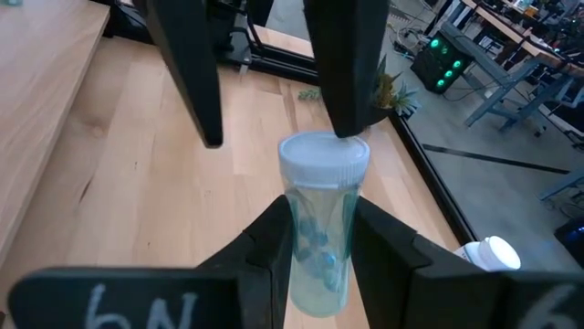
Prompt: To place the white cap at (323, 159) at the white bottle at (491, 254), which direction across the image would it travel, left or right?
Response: Right

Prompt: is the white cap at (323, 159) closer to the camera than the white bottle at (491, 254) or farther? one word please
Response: Closer

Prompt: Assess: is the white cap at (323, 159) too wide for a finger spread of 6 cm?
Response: No

